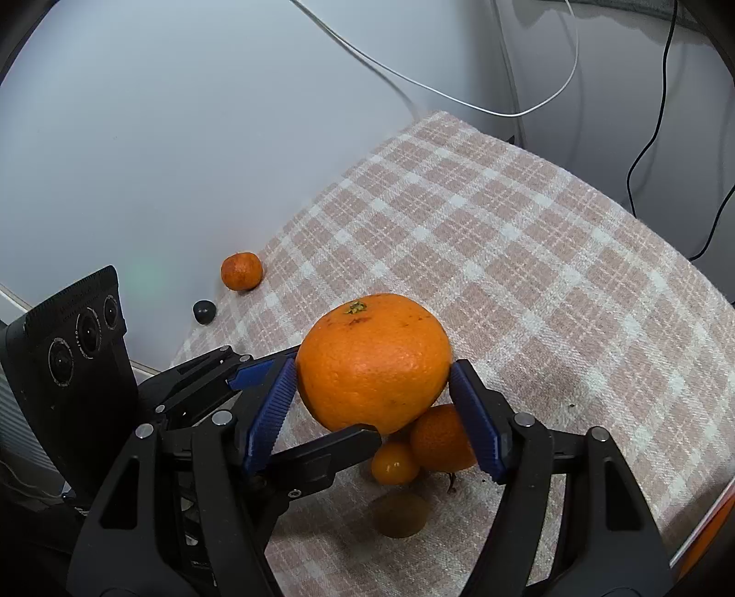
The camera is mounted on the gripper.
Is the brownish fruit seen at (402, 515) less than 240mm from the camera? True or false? true
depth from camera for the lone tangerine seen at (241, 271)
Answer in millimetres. 224mm
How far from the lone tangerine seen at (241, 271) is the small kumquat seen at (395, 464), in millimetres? 191mm
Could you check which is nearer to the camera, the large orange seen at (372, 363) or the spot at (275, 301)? the large orange seen at (372, 363)
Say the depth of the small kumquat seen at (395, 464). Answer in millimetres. 112mm
